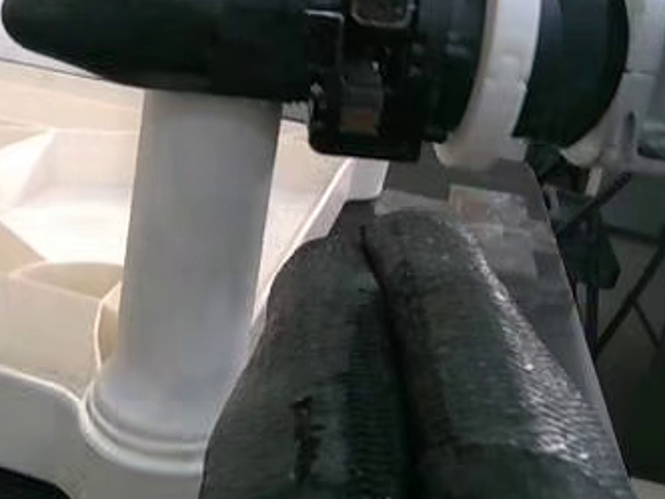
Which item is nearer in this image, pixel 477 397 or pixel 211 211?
pixel 477 397

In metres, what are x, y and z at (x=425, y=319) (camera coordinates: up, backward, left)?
(-0.006, -0.070, -0.008)

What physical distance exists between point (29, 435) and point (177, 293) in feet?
0.232

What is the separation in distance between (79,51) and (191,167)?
40 mm

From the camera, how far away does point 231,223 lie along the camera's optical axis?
0.210 metres

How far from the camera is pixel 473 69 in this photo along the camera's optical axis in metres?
0.181

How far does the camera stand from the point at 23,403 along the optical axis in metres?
0.242

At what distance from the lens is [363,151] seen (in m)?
0.192

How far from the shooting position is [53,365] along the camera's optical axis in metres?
0.250

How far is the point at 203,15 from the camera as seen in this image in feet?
0.556

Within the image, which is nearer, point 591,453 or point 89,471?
point 591,453

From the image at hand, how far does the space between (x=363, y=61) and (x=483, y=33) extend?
1.10 inches

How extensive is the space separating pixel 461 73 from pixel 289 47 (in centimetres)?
3.9

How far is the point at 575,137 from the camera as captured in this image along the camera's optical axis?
20.4 centimetres

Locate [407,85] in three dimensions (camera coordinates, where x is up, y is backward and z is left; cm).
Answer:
(3.7, -18.0, -1.7)

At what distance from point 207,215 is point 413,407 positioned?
0.147 meters

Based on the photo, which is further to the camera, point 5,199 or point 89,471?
point 5,199

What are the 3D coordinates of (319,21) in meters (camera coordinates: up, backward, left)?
(0.049, -0.171, 0.003)

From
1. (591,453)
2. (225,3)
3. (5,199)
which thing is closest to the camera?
(591,453)

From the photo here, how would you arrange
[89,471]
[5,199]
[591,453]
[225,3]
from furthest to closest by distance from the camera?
[5,199], [89,471], [225,3], [591,453]

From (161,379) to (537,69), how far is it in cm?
13.0

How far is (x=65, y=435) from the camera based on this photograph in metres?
0.241

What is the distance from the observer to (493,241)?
0.461 meters
